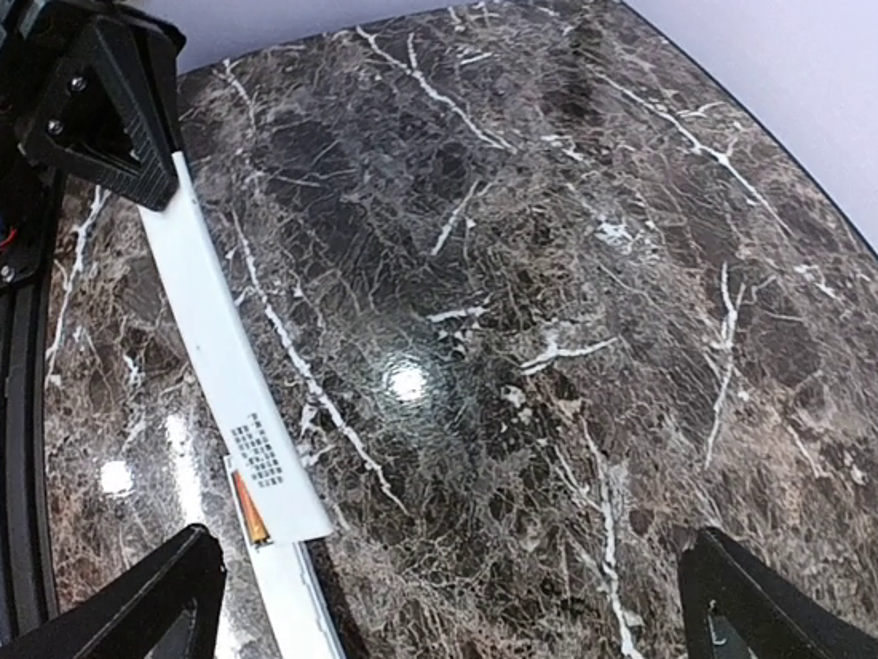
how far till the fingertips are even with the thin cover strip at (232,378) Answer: 8.8 cm.
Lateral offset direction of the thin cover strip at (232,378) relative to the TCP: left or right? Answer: Left.
